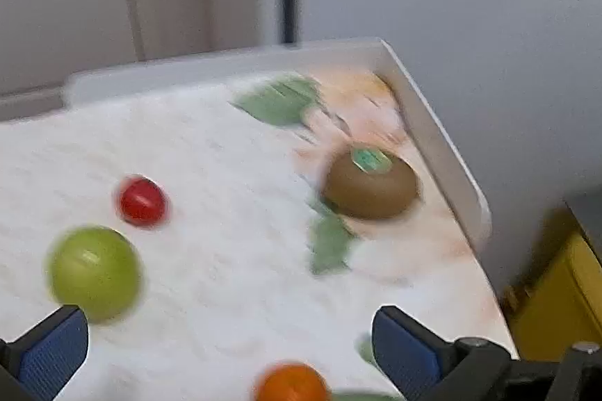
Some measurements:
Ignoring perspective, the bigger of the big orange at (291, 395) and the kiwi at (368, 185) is the kiwi.
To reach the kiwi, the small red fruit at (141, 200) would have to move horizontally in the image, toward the right.
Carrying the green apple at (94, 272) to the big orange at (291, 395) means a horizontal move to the right in the frame.
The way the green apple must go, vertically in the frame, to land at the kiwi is up.
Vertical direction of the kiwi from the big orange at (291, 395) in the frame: up
